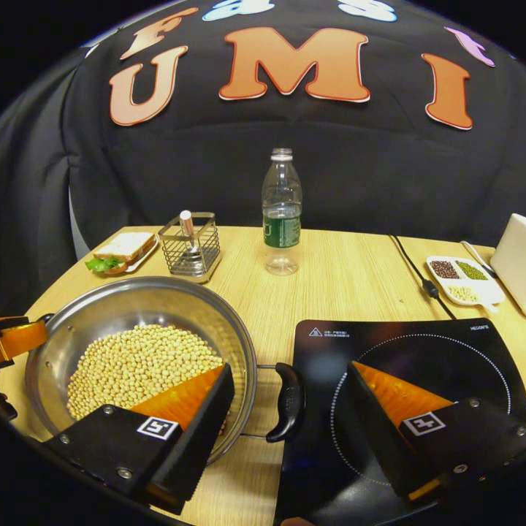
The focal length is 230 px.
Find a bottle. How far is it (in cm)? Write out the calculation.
Pixel: (282, 196)
Opposite edges: (262, 211), (301, 211)
Size in the image = 301 - 262 = 39 px
True size ≈ 5.8 cm
Depth = focal length · true size / size in the image = 230 · 5.8 / 39 = 34.2 cm
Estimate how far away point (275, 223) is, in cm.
34.6
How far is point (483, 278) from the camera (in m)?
0.345
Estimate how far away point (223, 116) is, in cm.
44.6
